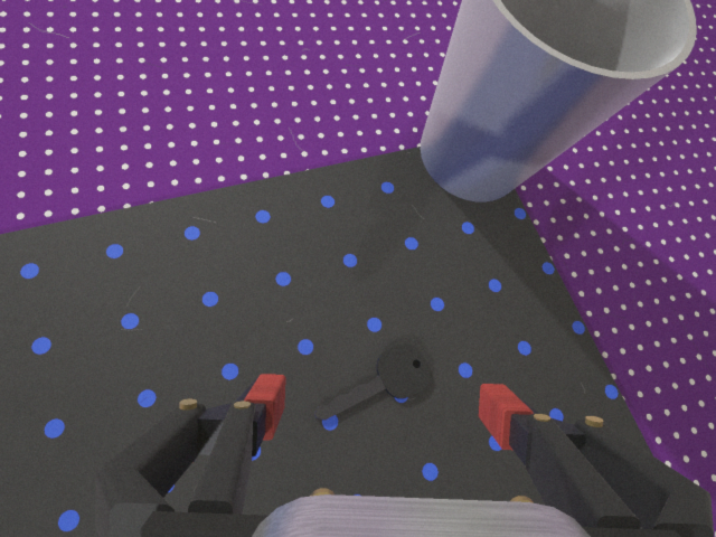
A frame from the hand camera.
Question: gap between jaw tips and the cup? Give it in inches. Roughly is fine. Just the number.
Answer: 5

Question: For alignment with pixel <544, 92>, what lateral step should the arm take? Give it in inches. Roughly is fine. Just the number. Positive means right.
Answer: 2

Question: how much do we translate the arm in the plane normal to the approach direction to target pixel <638, 215>
Give it in inches. Roughly is fine. Just the number. Count right and down as positive.
Answer: [6, -3]

Question: For pointing straight at pixel <544, 92>, is the needed shift up or down in the camera frame?
Answer: up

Question: What is the remaining forward travel for the fingers to reach pixel <638, 215>? Give it in inches. Roughly is fine. Just the number.
Answer: 5

Question: How far must the end effector travel sideways and vertically to aim directly at pixel <597, 36>? Give it in inches. Roughly is fine. Just the number. Use signs: + is right and down.
Answer: [4, -6]

